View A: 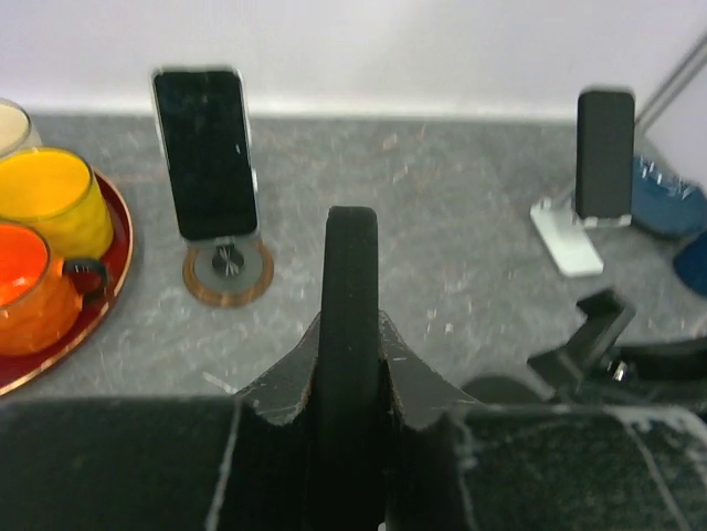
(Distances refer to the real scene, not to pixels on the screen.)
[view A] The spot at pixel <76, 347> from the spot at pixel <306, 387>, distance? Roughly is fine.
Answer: 0.38 meters.
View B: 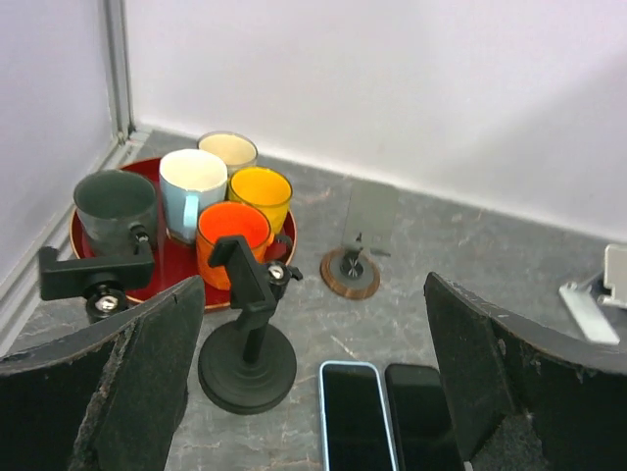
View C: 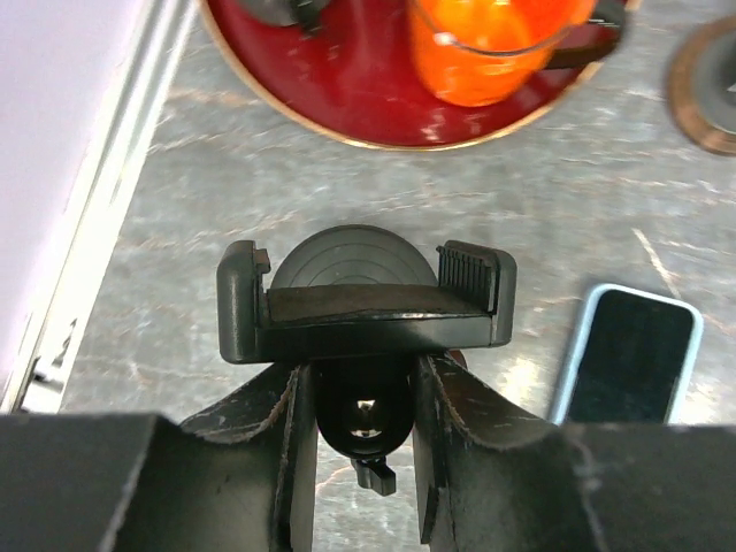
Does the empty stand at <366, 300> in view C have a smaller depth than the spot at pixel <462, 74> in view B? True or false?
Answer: True.
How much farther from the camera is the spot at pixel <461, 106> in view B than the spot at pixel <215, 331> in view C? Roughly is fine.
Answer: 0.38 meters.
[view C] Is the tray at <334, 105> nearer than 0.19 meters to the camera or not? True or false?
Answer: False.
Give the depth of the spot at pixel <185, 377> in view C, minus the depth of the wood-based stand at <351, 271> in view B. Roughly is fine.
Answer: -0.25 meters.
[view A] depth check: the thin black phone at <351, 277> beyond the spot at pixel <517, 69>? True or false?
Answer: False.
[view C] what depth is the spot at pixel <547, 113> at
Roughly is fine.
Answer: 0.31 meters.
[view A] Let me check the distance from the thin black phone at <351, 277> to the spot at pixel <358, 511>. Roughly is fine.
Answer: 0.05 meters.
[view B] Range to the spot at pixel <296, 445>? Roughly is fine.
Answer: 0.40 meters.
